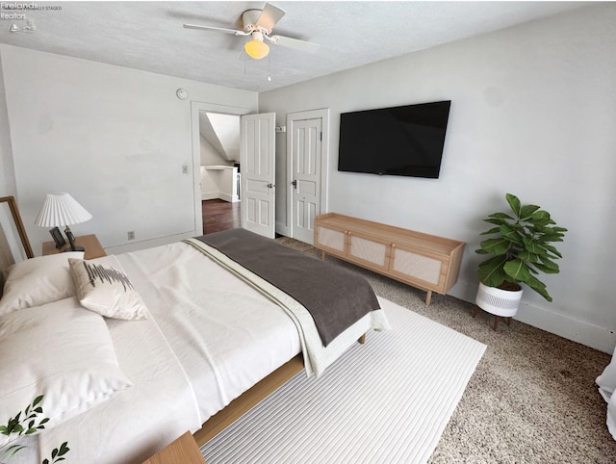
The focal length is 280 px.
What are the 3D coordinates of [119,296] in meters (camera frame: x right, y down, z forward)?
(-0.95, 0.33, 1.42)

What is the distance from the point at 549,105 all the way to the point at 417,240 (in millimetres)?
1560

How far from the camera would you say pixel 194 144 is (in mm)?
4270

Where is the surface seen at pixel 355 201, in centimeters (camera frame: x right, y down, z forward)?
(63, -40, 372)

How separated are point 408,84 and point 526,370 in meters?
2.78

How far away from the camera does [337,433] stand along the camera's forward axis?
59.3 inches

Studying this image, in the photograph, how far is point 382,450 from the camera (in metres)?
1.43

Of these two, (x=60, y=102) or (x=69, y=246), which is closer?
(x=69, y=246)

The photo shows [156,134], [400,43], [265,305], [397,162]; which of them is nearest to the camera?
[265,305]

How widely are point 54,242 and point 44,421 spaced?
2571 millimetres

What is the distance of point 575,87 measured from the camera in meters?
2.09

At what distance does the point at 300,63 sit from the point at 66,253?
2.93 meters

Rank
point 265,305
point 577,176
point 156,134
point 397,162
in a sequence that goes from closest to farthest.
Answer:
point 265,305, point 577,176, point 397,162, point 156,134

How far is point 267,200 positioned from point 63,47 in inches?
114

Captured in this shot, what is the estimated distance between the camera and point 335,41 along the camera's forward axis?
262 centimetres

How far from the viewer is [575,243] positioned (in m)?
2.21

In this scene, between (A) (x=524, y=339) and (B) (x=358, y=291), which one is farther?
(A) (x=524, y=339)

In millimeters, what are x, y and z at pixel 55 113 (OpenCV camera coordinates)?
(-2799, -1317, 3113)

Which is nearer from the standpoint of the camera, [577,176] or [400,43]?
[577,176]

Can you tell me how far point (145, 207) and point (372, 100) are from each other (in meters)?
3.33

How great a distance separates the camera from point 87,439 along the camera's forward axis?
0.88 metres

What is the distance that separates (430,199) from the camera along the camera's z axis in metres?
3.00

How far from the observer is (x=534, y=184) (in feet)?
7.68
